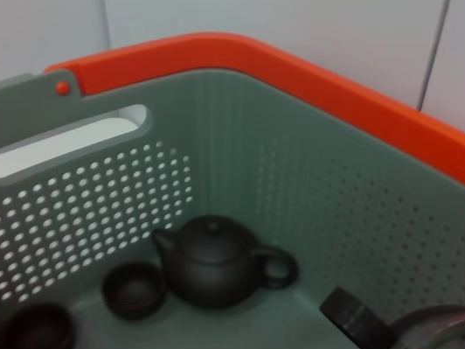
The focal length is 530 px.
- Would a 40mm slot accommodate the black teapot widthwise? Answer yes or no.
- no
